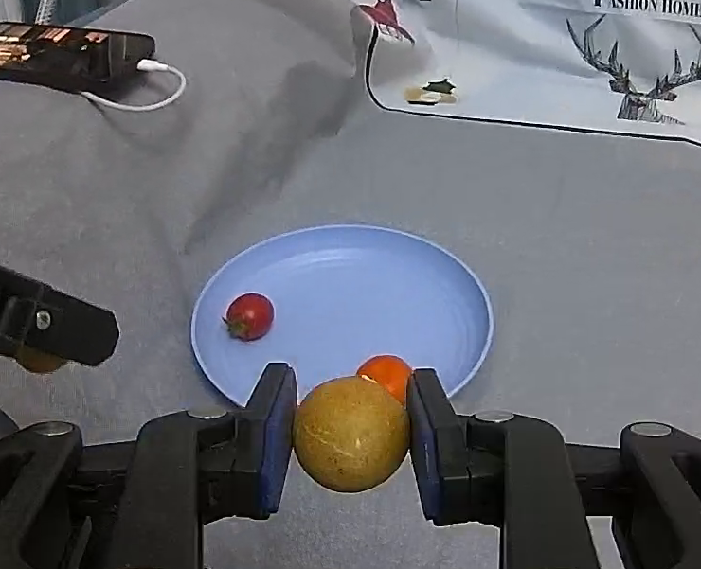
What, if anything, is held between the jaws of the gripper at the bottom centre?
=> The gripper is holding a round, yellow-brown object that resembles a fruit.
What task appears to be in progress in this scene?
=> The robot appears to be moving small fruit-like items onto or off a plate.
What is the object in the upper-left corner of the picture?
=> It is a dark smartphone with a white cable plugged into it.
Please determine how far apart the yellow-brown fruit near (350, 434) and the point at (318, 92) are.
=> Around 22.0 inches.
